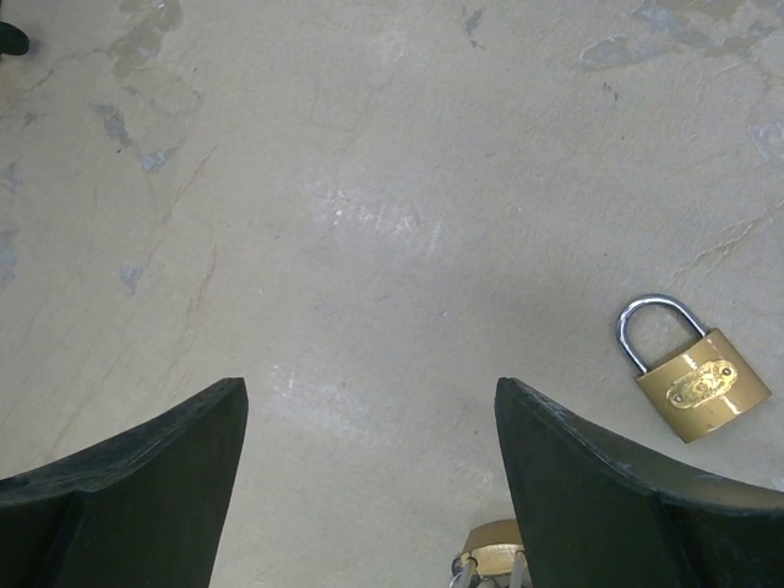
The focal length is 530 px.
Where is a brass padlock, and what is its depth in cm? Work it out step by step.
Position in the image: (702, 388)
Edge pixels: (637, 300), (729, 421)
Span in pixels = √((729 - 637)² + (421 - 300)²) = 152 px
True span ≈ 5.7 cm
Distance from the camera = focal length · true span / span in pixels = 530 · 5.7 / 152 = 19.9 cm
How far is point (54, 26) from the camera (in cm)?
33.4
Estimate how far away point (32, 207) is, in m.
0.341
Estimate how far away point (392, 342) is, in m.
0.260
